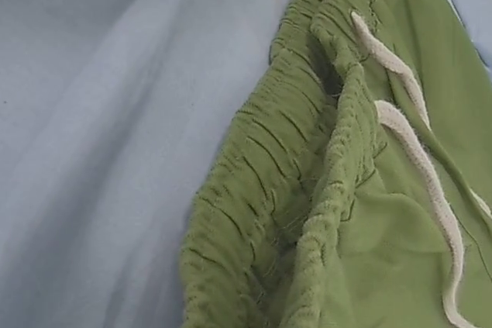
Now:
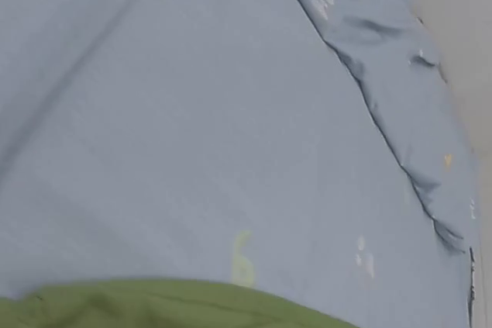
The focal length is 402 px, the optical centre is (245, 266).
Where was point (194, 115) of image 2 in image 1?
out of view
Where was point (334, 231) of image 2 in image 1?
hidden
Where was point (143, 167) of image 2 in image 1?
out of view
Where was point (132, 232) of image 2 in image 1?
out of view
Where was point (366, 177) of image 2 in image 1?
hidden
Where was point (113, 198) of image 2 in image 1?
out of view
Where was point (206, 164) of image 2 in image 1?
out of view
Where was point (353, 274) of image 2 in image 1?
hidden
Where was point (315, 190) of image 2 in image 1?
out of view
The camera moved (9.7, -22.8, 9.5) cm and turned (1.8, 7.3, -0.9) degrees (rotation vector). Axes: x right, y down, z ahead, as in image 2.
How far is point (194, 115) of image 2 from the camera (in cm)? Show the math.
Same point in image 1: out of view, so can't triangulate
Depth: about 21.2 cm
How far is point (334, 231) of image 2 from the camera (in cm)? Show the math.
Same point in image 1: hidden, so can't triangulate
Depth: about 33.9 cm
